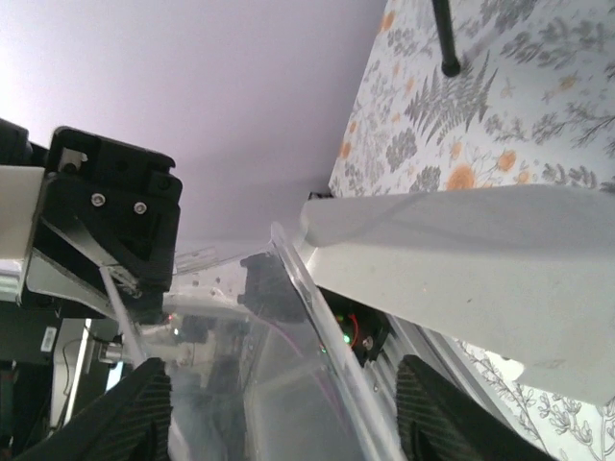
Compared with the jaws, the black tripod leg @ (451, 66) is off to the right.
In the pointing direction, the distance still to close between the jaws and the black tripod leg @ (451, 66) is 38 centimeters.
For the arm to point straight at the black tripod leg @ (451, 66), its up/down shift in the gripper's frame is 5 centimeters up.
